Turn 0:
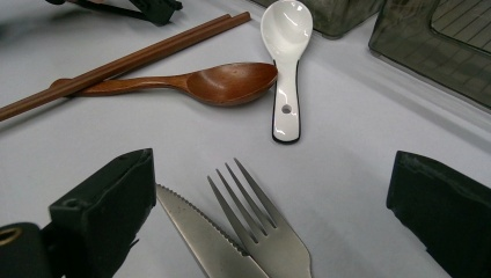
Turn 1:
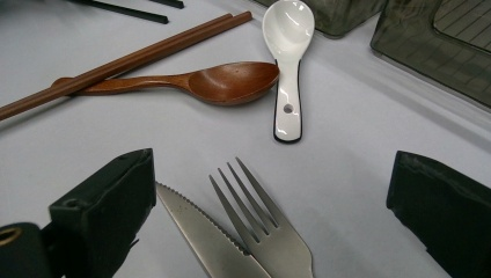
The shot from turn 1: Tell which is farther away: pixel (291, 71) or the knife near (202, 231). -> Pixel (291, 71).
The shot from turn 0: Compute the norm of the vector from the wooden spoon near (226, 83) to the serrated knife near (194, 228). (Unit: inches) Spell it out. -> Four inches.
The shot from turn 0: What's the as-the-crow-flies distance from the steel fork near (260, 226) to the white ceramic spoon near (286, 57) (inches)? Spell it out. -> Five inches.
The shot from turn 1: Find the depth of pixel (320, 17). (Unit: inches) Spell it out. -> Eight inches.
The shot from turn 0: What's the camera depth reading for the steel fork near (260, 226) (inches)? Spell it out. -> Five inches.
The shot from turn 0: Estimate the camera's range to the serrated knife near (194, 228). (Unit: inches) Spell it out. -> Five inches.
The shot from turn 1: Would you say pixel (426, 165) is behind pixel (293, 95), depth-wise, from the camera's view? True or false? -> False.
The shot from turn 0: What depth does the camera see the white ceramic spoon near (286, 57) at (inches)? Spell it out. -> Seven inches.
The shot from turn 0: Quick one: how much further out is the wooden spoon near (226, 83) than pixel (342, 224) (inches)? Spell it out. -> Two inches.
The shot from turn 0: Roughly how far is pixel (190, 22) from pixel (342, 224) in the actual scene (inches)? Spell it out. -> Nine inches.
